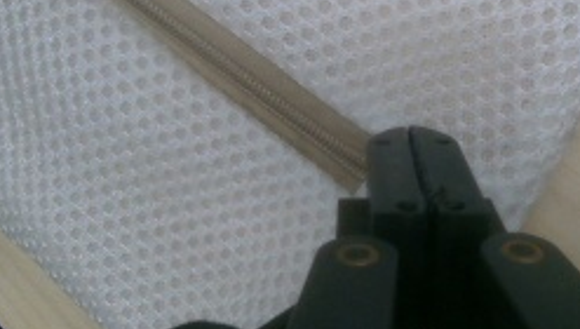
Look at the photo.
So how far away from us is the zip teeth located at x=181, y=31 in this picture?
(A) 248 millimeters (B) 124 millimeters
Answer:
(B) 124 millimeters
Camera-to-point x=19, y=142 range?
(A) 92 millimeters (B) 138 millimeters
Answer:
(B) 138 millimeters
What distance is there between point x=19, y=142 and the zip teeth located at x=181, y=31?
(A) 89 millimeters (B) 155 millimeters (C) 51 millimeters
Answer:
(C) 51 millimeters
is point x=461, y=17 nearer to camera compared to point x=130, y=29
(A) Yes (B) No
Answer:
(A) Yes
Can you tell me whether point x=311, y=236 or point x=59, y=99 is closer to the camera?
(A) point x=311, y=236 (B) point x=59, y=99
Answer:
(A) point x=311, y=236
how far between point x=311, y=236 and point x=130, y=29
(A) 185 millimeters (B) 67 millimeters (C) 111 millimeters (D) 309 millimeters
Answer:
(B) 67 millimeters
